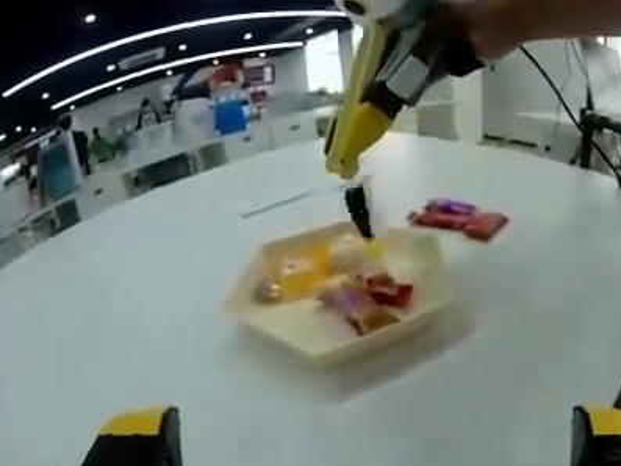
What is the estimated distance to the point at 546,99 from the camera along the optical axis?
134.11 inches

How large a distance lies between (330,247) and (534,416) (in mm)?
262

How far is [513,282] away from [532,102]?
15.679 ft

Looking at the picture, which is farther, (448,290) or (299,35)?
(299,35)

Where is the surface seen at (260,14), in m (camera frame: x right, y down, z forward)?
(-0.990, -3.557, 4.531)

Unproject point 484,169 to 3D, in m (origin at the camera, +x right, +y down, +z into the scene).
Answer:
(0.378, -0.150, 0.655)

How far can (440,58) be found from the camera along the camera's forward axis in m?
0.230

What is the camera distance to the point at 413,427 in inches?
6.82

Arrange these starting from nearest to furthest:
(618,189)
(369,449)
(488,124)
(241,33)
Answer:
(369,449) < (618,189) < (488,124) < (241,33)

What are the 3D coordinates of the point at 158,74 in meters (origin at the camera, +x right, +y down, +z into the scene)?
(-3.104, -3.129, 5.498)

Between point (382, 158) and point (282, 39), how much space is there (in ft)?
20.698

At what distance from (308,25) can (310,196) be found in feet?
20.952

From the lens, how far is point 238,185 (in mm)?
821

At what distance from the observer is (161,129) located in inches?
86.02

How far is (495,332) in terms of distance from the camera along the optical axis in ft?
0.758

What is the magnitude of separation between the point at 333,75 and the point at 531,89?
132.67 inches

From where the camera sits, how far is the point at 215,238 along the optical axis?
52.4cm

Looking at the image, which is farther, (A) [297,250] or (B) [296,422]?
(A) [297,250]

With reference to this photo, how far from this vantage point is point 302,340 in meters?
0.265

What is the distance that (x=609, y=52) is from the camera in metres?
0.610

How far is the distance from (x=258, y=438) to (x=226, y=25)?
6547mm

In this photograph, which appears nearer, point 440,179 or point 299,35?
point 440,179

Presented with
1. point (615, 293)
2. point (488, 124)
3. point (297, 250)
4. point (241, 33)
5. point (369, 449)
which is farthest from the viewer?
point (241, 33)
